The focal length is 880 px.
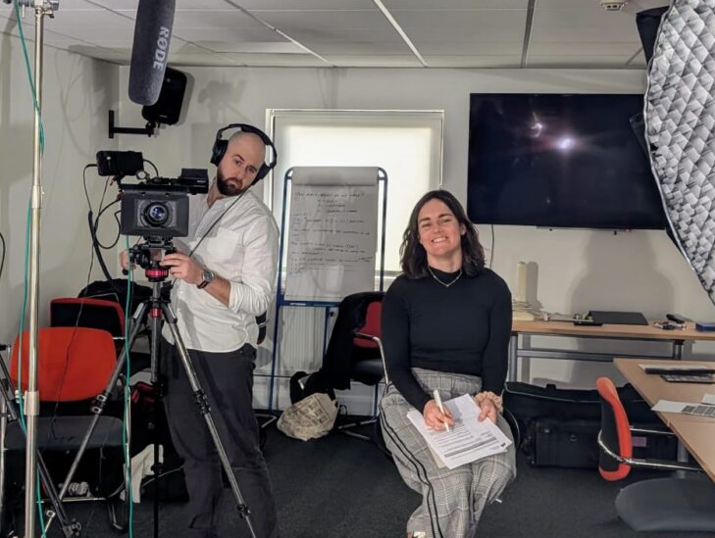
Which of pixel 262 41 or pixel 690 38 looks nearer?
pixel 690 38

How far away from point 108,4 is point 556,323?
296 cm

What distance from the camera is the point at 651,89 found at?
243mm

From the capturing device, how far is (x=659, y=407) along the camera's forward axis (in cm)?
311

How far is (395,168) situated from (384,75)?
617 millimetres

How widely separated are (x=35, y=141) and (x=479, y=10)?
2330mm

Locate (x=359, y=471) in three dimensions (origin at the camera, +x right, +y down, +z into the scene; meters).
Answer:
(0.01, 1.06, 4.62)

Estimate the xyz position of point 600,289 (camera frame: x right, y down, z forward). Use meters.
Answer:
(1.55, 0.13, 5.58)

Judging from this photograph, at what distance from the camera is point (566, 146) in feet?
17.8

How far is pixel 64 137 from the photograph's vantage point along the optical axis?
5.29 meters

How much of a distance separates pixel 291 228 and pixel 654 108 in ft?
17.7

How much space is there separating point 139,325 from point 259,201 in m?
0.68

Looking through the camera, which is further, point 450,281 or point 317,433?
point 317,433

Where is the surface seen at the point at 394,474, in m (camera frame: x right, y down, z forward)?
(0.19, 1.06, 4.58)

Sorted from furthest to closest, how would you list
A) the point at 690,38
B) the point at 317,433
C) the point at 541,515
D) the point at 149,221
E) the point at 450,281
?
the point at 317,433 → the point at 541,515 → the point at 450,281 → the point at 149,221 → the point at 690,38

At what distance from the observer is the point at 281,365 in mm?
6041

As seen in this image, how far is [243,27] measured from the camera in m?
4.25

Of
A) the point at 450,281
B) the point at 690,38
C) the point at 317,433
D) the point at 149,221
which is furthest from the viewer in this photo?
the point at 317,433

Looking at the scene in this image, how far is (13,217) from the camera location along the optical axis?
186 inches

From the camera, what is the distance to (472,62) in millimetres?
5365

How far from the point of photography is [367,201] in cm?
560

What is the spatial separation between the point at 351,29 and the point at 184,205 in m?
1.88
